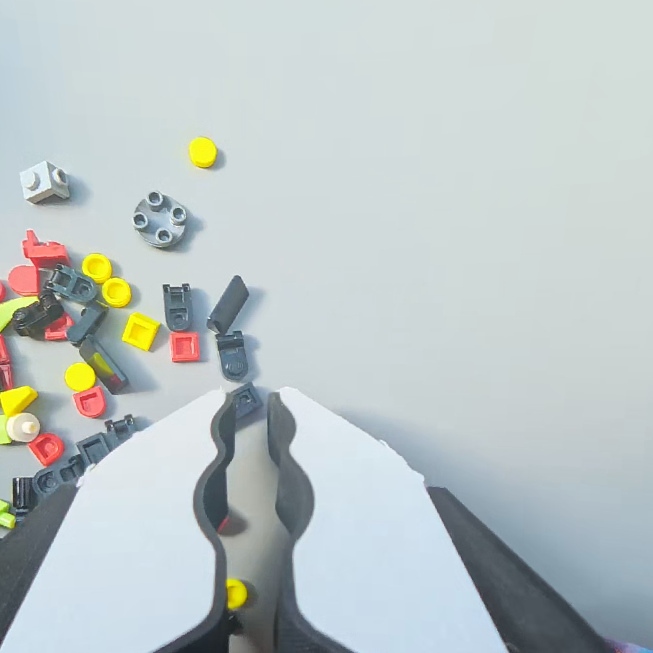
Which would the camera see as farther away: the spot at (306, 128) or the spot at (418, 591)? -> the spot at (306, 128)
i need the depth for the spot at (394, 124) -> 19.6 centimeters
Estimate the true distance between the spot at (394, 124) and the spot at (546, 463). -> 12.0 centimeters
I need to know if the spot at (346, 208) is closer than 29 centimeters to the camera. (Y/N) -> Y
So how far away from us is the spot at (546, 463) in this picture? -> 17.9 centimeters
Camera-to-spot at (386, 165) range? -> 19.1 centimeters
